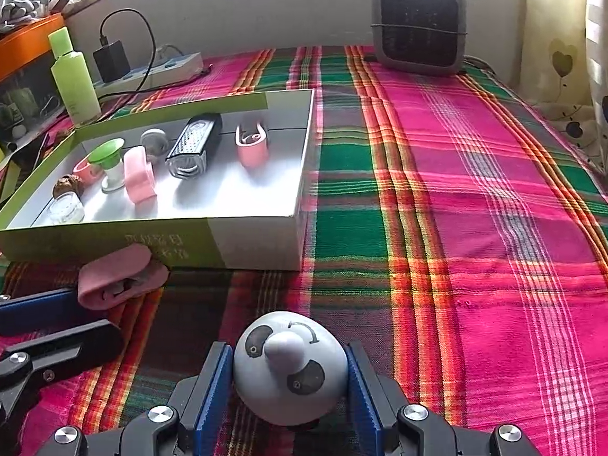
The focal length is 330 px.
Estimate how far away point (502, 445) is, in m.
0.058
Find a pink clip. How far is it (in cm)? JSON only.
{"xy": [252, 147], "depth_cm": 20.7}
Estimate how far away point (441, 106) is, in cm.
26.4
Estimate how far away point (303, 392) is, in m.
0.101
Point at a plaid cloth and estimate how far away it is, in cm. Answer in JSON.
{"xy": [487, 276], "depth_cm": 14.0}
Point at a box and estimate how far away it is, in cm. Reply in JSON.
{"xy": [234, 216], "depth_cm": 13.4}
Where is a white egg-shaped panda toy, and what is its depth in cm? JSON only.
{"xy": [290, 367], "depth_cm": 10.3}
